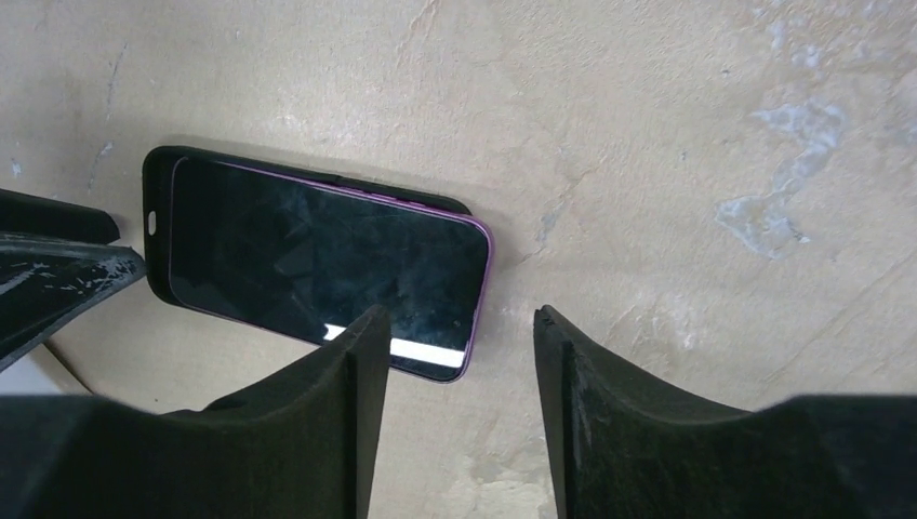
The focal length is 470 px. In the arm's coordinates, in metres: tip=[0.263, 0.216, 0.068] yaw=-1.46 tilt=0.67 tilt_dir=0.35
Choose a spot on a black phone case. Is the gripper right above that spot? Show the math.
Black phone case: pixel (160, 161)
Spot straight below the gripper: (480, 284)
Gap right in the image: about -0.144 m
Gap up in the image: about 0.046 m
Image right, in the arm's axes = (cos(yaw), sin(yaw)) = (cos(-1.46), sin(-1.46)) = (0.111, -0.994)
Image up, in the arm's axes = (-sin(yaw), cos(yaw)) = (0.994, 0.111)
Move = gap right * image right + gap up * image up = -0.144 * (0.111, -0.994) + 0.046 * (0.994, 0.111) = (0.030, 0.148) m
Goal = tip + move = (0.263, 0.216) + (0.030, 0.148) = (0.293, 0.364) m
Length of the move = sqrt(0.030^2 + 0.148^2) = 0.151 m
Lined up (within 0.02 m)? 0.151 >= 0.02, so no
